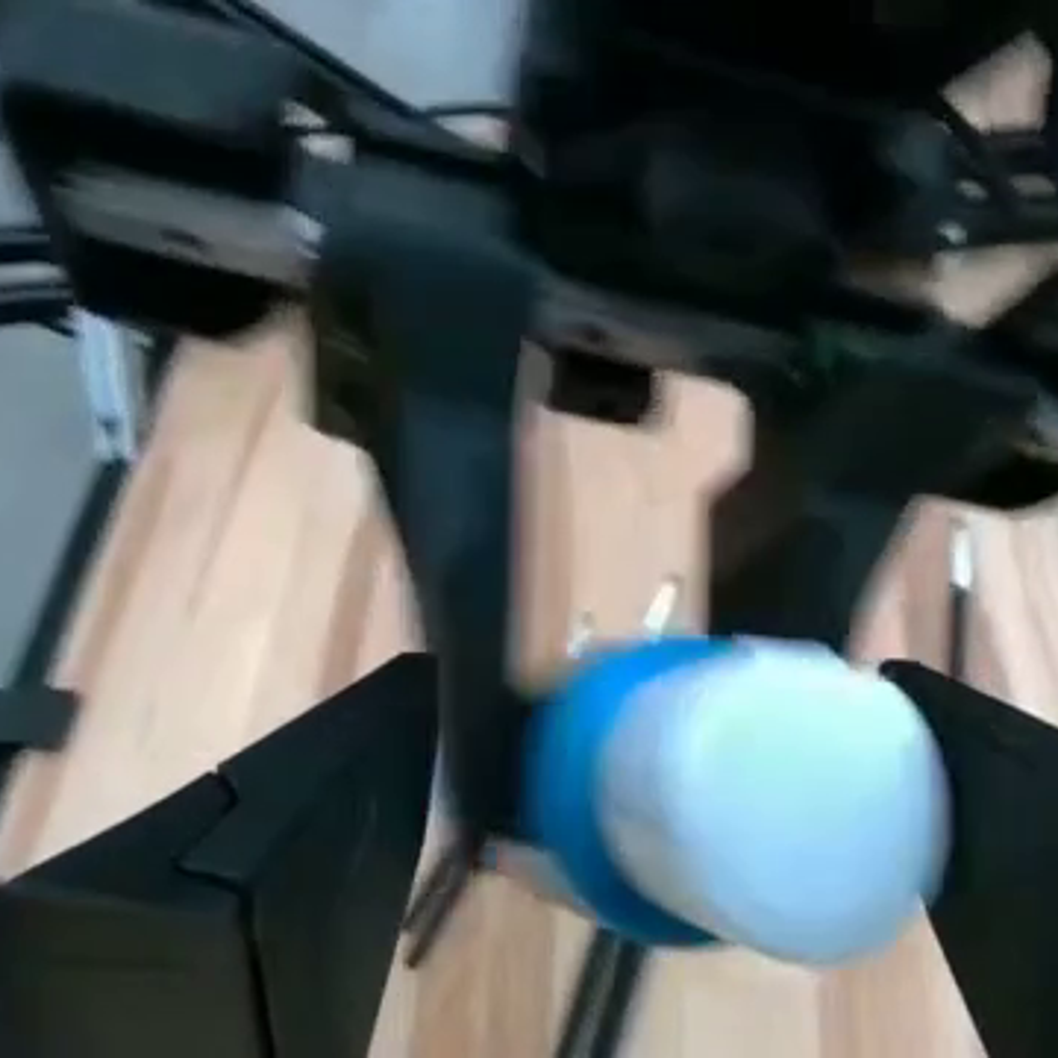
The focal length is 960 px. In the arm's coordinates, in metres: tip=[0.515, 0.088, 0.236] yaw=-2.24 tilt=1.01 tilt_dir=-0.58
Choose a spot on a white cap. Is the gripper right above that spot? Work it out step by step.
White cap: pixel (774, 774)
Spot straight below the gripper: (662, 696)
Offset right in the picture ≈ 0.010 m
Offset up in the picture ≈ -0.019 m
Picture right, in the arm's axes = (cos(yaw), sin(yaw)) = (cos(-2.24), sin(-2.24)) = (-0.620, -0.784)
Picture up, in the arm's axes = (-sin(yaw), cos(yaw)) = (0.784, -0.620)
Move = offset right · picture right + offset up · picture up = 0.010 · (-0.620, -0.784) + (-0.019) · (0.784, -0.620) = (-0.021, 0.004) m
New position = tip + move = (0.515, 0.088) + (-0.021, 0.004) = (0.494, 0.092) m
Distance to move = √((-0.021)² + 0.004²) = 0.021 m
Lined up (within 0.02 m)? 0.021 ≥ 0.02, so no
